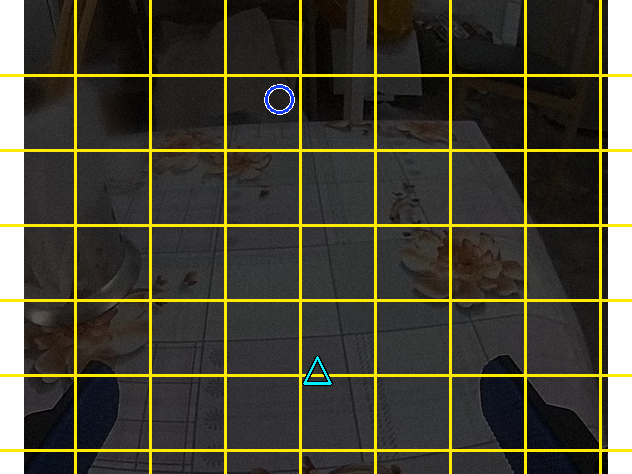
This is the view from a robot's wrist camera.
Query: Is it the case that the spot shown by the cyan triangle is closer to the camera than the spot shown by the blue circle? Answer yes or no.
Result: yes
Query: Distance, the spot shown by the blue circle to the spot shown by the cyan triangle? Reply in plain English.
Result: Somewhere around 1.382 m.
